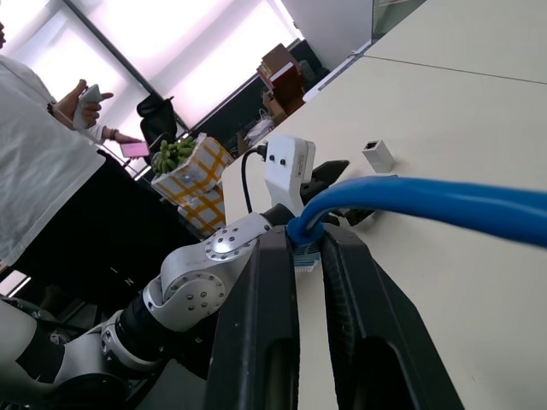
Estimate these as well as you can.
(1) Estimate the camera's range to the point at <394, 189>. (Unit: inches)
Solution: Around 2.3 in.
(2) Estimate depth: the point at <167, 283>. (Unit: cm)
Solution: About 28.1 cm.
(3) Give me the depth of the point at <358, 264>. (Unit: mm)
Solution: About 72 mm from the camera.
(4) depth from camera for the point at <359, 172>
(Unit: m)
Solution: Around 0.417 m.
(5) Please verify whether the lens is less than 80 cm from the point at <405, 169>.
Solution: Yes.
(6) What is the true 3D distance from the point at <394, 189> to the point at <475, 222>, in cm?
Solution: About 1.4 cm.
